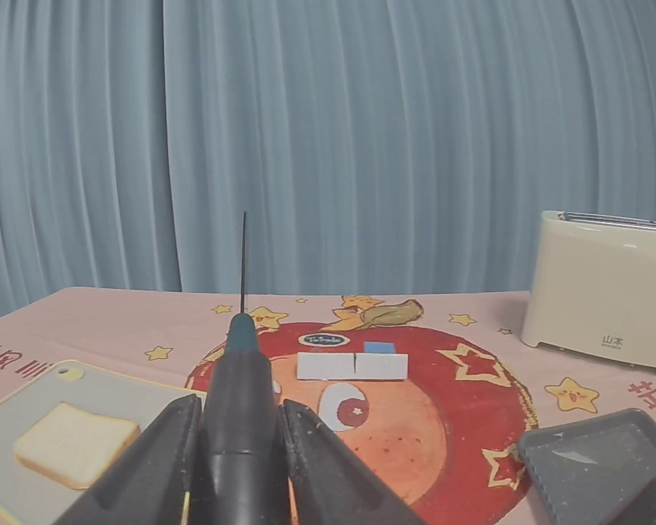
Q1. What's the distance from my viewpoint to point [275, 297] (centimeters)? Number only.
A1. 54.6

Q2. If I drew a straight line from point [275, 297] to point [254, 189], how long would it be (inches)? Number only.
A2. 22.8

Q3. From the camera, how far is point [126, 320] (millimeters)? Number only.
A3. 423

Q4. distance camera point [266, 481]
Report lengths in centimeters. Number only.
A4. 6.4

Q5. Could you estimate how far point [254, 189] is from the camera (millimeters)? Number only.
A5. 1003

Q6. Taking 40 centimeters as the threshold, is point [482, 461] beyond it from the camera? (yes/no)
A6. no

